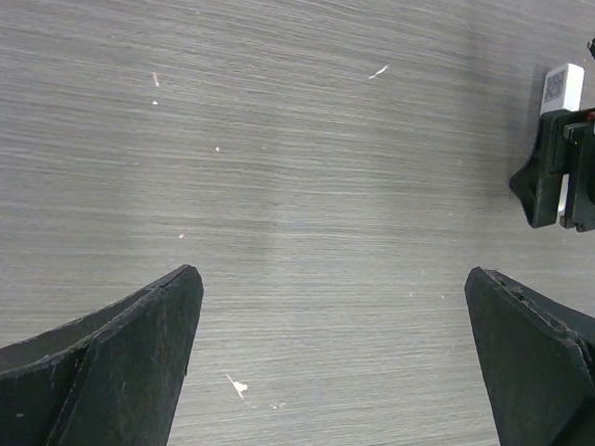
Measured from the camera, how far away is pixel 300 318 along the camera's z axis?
0.378m

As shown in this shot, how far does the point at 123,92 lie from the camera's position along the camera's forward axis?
0.347 metres

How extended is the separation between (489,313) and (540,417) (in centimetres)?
3.6

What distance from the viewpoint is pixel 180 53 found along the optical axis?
358 millimetres

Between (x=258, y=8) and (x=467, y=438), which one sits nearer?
(x=258, y=8)

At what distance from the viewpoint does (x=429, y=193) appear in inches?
16.14

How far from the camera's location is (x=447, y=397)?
16.21 inches

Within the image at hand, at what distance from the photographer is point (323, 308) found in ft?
1.256

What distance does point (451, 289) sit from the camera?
0.414 meters

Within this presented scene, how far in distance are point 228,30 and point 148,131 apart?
103 millimetres

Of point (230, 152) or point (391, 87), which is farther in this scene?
point (391, 87)

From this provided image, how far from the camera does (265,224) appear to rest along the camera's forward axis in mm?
372

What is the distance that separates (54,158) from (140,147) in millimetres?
56

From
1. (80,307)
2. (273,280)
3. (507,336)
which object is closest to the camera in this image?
(507,336)

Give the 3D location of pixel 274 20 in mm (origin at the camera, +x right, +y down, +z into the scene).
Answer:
(-18, -168, 376)

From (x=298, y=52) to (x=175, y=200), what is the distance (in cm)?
15.9

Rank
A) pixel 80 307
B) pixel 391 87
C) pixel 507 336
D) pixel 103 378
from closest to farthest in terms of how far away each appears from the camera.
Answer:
pixel 103 378 < pixel 507 336 < pixel 80 307 < pixel 391 87

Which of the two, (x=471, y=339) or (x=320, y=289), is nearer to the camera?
(x=320, y=289)

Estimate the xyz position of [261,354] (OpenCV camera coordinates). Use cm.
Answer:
(-2.8, 10.7, 36.9)

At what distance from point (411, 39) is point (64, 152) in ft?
0.997

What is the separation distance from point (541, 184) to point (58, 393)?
0.360 meters

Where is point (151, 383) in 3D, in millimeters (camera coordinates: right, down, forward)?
(-34, 38, 111)

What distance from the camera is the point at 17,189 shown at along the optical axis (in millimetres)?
329
